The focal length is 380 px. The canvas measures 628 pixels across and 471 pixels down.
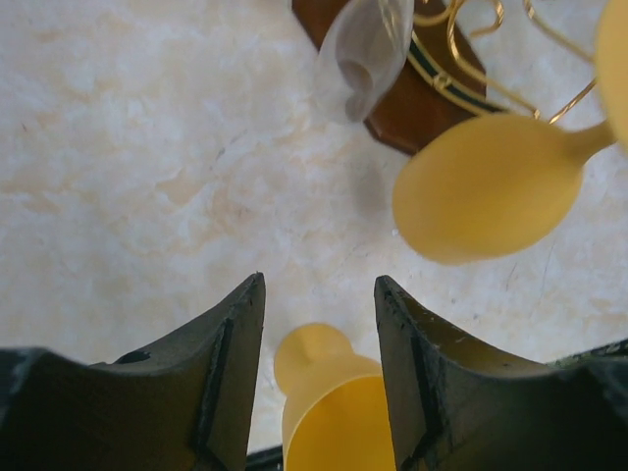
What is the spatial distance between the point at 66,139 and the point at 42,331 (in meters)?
0.162

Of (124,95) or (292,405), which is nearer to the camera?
(292,405)

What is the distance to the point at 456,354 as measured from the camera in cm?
7.5

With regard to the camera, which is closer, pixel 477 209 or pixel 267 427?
pixel 477 209

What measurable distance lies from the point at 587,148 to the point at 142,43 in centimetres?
35.1

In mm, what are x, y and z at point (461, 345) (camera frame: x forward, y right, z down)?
(82, 31, 23)

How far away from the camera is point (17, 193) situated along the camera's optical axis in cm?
31.5

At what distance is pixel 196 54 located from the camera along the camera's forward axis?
34.4 cm

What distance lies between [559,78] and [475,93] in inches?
5.44

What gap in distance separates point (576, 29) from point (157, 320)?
52.2 cm

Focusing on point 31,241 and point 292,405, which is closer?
point 292,405

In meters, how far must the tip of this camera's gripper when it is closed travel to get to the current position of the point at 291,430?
0.084

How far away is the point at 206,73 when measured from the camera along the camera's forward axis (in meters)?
0.345

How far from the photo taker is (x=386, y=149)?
0.370 metres

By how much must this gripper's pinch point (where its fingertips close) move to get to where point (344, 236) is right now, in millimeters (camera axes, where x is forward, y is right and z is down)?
(211, 23, -18)

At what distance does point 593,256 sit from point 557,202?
0.985 feet

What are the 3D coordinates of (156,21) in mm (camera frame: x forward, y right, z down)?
(340, -146, -193)

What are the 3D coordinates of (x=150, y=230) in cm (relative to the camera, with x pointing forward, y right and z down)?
(33.1, -14.6, -0.5)

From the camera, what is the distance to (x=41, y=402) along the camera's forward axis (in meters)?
0.036

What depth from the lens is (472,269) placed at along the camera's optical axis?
38.0cm

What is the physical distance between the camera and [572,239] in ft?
1.314

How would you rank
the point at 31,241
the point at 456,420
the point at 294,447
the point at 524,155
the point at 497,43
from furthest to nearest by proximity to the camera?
the point at 497,43, the point at 31,241, the point at 294,447, the point at 524,155, the point at 456,420

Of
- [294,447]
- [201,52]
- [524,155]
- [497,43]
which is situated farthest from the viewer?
[497,43]

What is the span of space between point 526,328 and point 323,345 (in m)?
0.211

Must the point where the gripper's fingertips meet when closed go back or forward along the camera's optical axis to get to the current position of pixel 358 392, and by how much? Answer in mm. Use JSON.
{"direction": "forward", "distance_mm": 64}

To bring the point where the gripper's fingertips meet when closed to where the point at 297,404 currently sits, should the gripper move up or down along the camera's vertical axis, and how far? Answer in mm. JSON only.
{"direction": "down", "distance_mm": 69}

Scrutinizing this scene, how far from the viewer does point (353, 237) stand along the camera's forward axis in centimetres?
36.1
